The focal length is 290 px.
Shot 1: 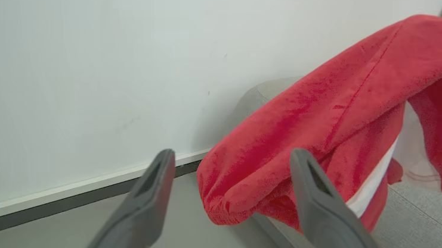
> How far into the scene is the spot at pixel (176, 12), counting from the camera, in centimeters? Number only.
60.3
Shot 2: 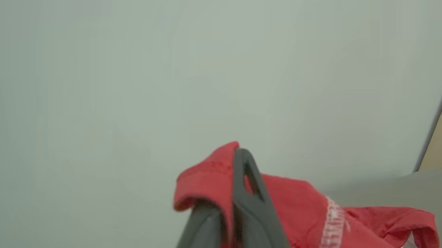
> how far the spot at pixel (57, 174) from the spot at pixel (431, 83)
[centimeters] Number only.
142.1
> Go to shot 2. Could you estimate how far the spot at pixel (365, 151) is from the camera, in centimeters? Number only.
109.3
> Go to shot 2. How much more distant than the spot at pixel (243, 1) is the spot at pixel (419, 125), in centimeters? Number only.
66.4
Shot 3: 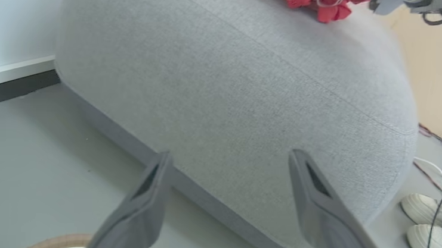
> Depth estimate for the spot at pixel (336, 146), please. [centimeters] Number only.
34.2
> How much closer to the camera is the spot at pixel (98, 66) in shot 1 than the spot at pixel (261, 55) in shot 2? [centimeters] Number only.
12.4
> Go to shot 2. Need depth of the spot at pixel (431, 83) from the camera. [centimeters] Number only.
122.2
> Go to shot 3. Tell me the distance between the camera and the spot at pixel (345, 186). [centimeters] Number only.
34.7
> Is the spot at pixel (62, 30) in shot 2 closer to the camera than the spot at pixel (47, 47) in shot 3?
Yes
